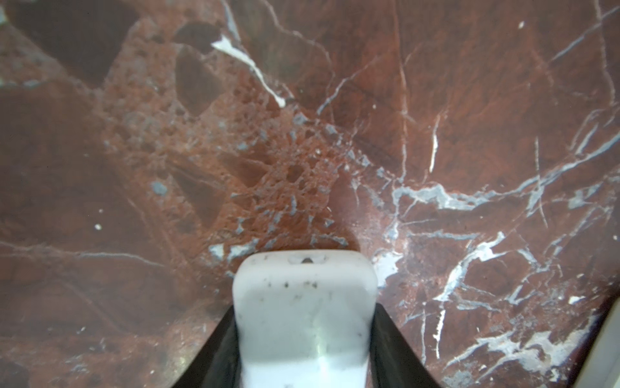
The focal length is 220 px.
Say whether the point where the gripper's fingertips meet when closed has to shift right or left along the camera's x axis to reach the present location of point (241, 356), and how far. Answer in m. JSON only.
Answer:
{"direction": "left", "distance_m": 0.025}

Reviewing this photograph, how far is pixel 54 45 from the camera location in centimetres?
6.3

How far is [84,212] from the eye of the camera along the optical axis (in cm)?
7.7

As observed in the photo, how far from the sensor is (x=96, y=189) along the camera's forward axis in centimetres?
7.6

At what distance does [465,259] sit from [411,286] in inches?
1.11

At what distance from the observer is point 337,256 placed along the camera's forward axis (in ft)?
0.277

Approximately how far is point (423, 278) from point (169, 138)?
0.120 metres

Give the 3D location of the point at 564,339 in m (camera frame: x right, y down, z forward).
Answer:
(0.152, 0.081, 0.129)

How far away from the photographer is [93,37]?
0.064 meters

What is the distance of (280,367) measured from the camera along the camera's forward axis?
0.084 metres

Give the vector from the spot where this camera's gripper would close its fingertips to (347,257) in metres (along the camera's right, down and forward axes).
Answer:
(0.016, -0.028, -0.010)

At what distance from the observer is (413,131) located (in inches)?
3.25

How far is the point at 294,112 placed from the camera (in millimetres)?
76

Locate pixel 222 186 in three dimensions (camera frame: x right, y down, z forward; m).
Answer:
(-0.032, -0.002, 0.080)

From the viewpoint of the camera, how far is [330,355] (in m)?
0.084

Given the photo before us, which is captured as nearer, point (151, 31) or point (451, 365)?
point (151, 31)

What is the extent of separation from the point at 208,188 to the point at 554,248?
0.164 meters

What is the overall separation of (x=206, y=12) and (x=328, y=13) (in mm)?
37

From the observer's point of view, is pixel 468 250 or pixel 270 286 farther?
pixel 468 250

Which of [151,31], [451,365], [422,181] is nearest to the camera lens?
[151,31]

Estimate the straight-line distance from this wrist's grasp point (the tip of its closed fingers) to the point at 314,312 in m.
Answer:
0.017

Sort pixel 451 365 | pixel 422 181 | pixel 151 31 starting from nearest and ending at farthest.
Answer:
pixel 151 31 → pixel 422 181 → pixel 451 365

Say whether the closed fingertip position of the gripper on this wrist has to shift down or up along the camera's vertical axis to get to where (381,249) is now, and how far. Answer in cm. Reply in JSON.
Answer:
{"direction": "up", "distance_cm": 2.8}

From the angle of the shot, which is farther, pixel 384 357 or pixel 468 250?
pixel 468 250

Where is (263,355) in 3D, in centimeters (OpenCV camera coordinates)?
(-1.7, 5.7, 8.2)

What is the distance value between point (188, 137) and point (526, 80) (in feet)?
0.412

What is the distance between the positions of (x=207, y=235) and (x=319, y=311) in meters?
0.051
